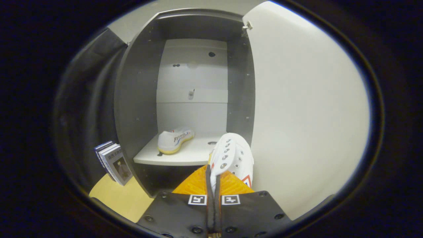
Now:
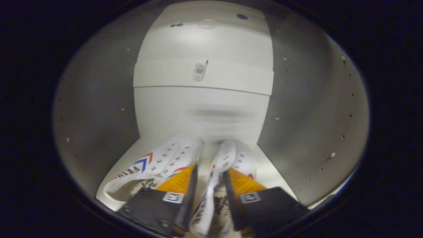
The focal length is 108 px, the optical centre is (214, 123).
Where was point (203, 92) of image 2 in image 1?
[193, 104]
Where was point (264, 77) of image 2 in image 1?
[223, 93]
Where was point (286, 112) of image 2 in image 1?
[233, 108]
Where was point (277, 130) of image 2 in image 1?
[232, 118]
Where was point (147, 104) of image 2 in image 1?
[164, 112]
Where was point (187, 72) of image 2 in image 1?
[185, 96]
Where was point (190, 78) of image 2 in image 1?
[186, 98]
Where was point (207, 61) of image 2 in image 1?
[194, 89]
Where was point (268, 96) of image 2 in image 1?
[226, 103]
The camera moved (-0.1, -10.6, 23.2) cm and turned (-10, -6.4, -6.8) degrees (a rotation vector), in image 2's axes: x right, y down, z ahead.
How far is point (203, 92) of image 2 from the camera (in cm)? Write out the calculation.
In image 1: (193, 104)
Lens distortion: too large to triangulate
Depth by eye: about 21.8 cm
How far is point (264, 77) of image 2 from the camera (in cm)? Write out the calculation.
In image 1: (223, 93)
Lens distortion: too large to triangulate
Depth by eye: about 21.1 cm
